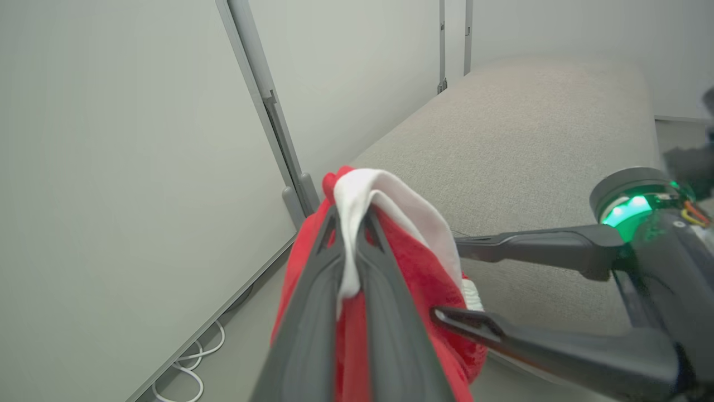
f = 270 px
the grey seat at (x=530, y=139) depth (from camera)	51 cm
pixel (x=352, y=84) / the grey seat at (x=530, y=139) distance	60 cm
more remote of pixel (x=92, y=376) and pixel (x=352, y=84)	Pixel (x=352, y=84)
pixel (x=279, y=231) observed depth	81 cm
sensor-to-pixel (x=148, y=296) distance	54 cm
pixel (x=635, y=293) camera range	11 cm
nearer item, pixel (x=525, y=26) vs pixel (x=546, y=278)	Pixel (x=546, y=278)
